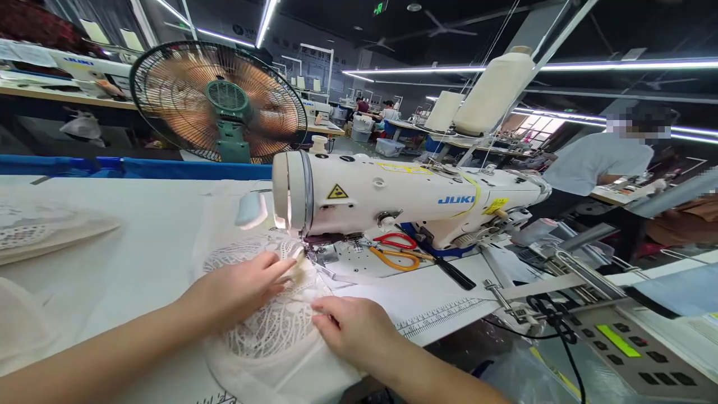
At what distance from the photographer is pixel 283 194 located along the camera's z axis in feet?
0.509

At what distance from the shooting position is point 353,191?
0.573 feet

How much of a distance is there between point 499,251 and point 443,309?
243mm

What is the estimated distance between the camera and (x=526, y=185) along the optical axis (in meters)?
0.326

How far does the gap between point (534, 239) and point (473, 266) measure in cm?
26.6

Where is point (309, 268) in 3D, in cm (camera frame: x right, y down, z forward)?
(-9.7, 14.7, 29.8)

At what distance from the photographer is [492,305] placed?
320mm

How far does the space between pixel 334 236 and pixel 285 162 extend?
129 millimetres

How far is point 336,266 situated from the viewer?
0.322 meters

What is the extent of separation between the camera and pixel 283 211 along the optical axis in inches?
6.32

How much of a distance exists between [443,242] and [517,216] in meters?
0.149

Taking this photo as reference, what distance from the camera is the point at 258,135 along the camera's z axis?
81.1 centimetres

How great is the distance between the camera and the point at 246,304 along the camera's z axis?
0.190 m

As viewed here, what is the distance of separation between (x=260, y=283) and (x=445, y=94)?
0.581 metres

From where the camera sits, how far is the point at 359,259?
1.139 ft

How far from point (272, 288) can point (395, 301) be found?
18.6 cm

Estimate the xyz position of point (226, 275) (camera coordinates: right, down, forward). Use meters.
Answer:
(-0.161, 0.110, 0.202)

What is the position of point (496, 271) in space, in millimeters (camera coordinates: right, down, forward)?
(281, 200, 389)
